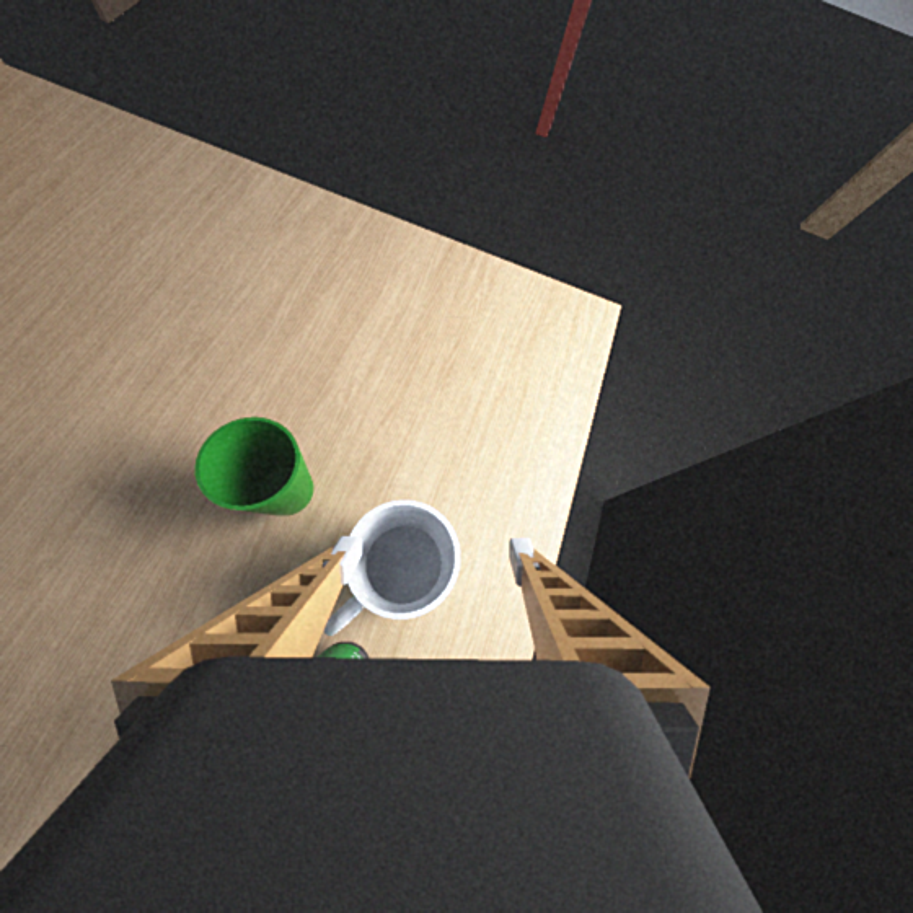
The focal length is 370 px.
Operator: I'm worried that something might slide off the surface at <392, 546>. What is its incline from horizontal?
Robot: 0 degrees
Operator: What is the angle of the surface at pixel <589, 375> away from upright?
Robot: 90 degrees
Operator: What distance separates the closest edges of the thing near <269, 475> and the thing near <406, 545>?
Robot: 6.1 centimetres
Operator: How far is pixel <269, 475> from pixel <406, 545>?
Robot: 15.1 centimetres
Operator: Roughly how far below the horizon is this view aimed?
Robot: 70 degrees
